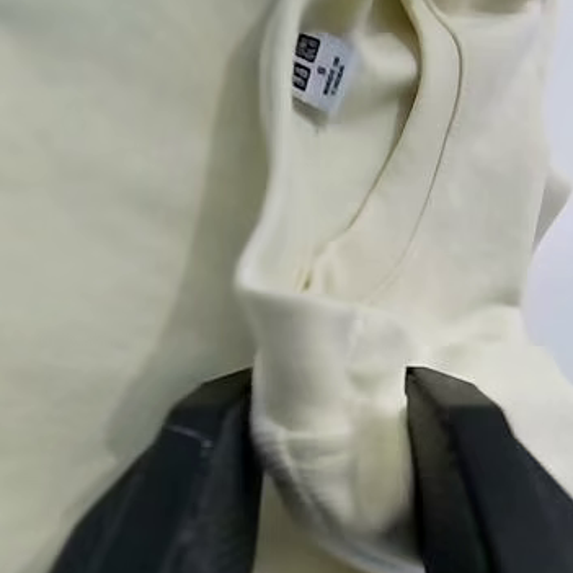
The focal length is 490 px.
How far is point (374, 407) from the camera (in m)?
0.082
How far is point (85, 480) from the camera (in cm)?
8.5
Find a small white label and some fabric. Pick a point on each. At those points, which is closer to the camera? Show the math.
Small white label: at (324, 59), depth: about 11.1 cm
Fabric: at (62, 128), depth: about 8.7 cm
Depths: 8.7 < 11.1
Closer to the camera: fabric
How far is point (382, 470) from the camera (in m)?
0.078
